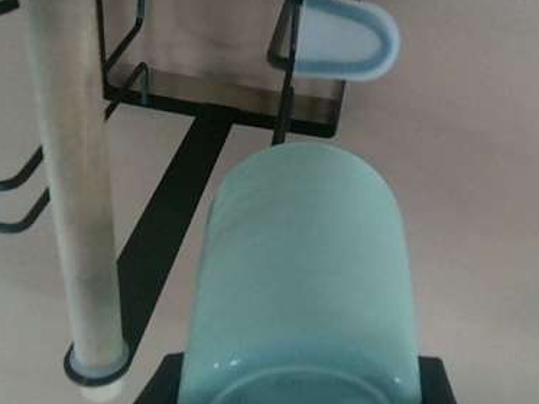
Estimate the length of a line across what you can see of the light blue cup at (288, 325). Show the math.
Real size ~ 5.5 cm
Edges: (192, 313), (415, 341)
Apparent size = sqrt((415 - 192)**2 + (341 - 313)**2) = 225 px
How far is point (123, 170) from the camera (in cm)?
34.2
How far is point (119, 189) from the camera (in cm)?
35.0
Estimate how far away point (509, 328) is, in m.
0.411
